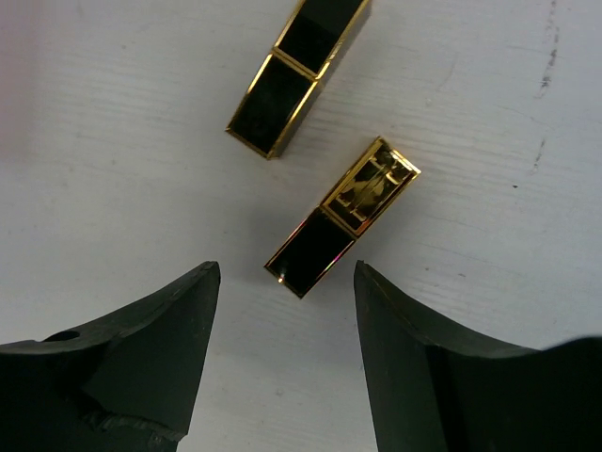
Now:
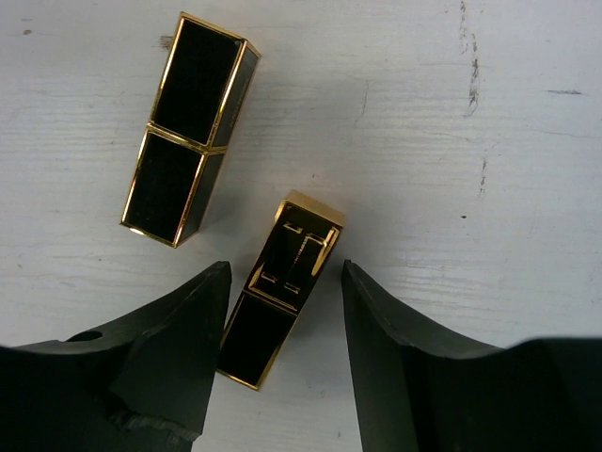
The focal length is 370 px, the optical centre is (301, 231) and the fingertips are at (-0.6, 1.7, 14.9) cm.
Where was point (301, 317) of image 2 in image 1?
[358, 243]
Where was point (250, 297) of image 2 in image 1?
[322, 213]
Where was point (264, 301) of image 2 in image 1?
[332, 220]
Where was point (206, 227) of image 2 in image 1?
[288, 155]
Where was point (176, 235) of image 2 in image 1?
[271, 149]
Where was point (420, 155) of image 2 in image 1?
[488, 126]
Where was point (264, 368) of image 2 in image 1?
[316, 277]
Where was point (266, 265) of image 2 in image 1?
[344, 189]
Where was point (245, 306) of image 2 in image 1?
[313, 221]
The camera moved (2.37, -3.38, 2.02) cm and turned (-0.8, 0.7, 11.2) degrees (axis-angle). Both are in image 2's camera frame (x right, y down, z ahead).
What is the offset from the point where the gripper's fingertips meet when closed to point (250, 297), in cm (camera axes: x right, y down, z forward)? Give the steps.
Same point in image 1: (322, 213)
Lens distortion: small
Without the rotation = (322, 213) rotated by (0.8, -0.7, -11.2) degrees = (313, 205)
Shift in y = 205 − 297 = -92 px
Pixels from centre = 205 − 231 = -26 px
Depth = (focal length × move down − pixels from centre × move ahead) / shift = (370 × (-3.38) − (-26) × 2.02) / (-92) = (-1250.6 − (-52.52)) / (-92) = -1198.08 / (-92) = 13.0 cm
Right of the camera = (x − centre x) × depth / focal length = (250 − 301) × 13.0 / 370 = -1.8 cm
Down from the camera = (y − centre y) × depth / focal length = (297 − 231) × 13.0 / 370 = 2.3 cm
Offset = (right, down, depth) − fingertips = (-1.8, 2.3, 13.0) − (-0.6, 1.7, 14.9) = (-1.2, 0.6, -1.9) cm
Between the fingers? maybe
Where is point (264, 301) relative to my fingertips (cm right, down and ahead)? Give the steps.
Same point in image 1: (332, 220)
Lens distortion: small
Without the rotation = (332, 220) rotated by (0.8, -0.7, -11.2) degrees = (324, 210)
Shift in y = 210 − 301 = -91 px
Pixels from centre = 210 − 231 = -21 px
Depth = (focal length × move down − pixels from centre × move ahead) / shift = (370 × (-3.38) − (-21) × 2.02) / (-91) = (-1250.6 − (-42.42)) / (-91) = -1208.18 / (-91) = 13.3 cm
Right of the camera = (x − centre x) × depth / focal length = (264 − 301) × 13.3 / 370 = -1.3 cm
Down from the camera = (y − centre y) × depth / focal length = (301 − 231) × 13.3 / 370 = 2.5 cm
Offset = (right, down, depth) − fingertips = (-1.3, 2.5, 13.3) − (-0.6, 1.7, 14.9) = (-0.7, 0.8, -1.6) cm
Between the fingers? yes
